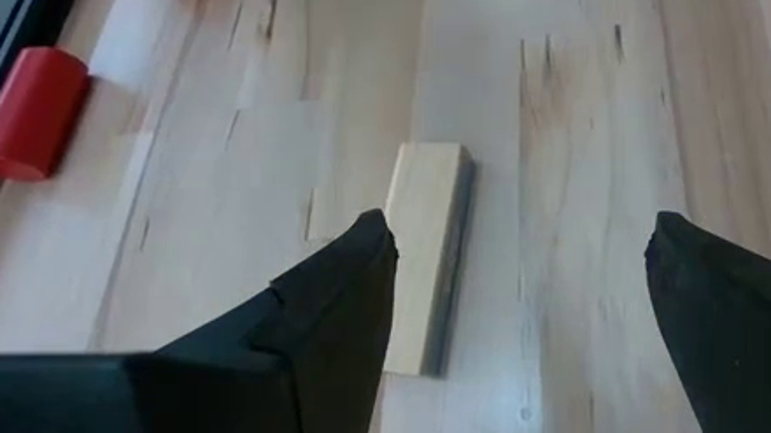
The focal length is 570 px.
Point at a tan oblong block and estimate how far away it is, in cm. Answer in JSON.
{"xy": [428, 258], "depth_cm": 18.0}
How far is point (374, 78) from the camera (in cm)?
23.9
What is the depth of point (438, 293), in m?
0.178
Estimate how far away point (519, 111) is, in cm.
21.1
